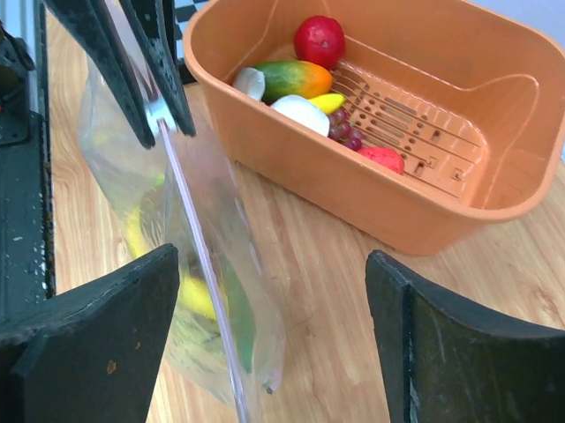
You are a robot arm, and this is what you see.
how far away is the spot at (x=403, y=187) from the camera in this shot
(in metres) ~0.320 metres
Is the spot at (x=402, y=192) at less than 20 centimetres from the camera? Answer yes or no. No
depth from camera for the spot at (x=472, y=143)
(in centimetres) ~52.3 centimetres
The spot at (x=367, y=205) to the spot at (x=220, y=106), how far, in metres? ~0.183 metres
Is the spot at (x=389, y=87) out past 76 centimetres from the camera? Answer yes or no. No
